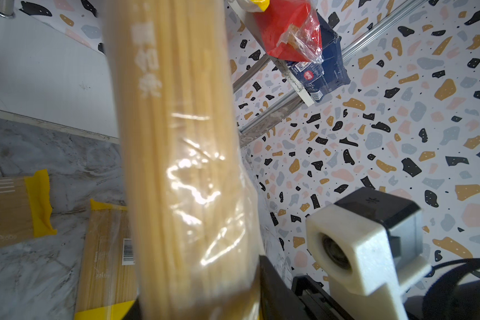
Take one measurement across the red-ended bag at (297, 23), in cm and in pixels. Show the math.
Actual size ≈ 6.5 cm
Endpoints: (258, 26), (319, 22)
Size in pixels = sqrt((319 - 258)^2 + (26 - 22)^2) = 61 px
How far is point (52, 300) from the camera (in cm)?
24.1
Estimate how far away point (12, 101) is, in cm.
24.8
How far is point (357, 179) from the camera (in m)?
0.680
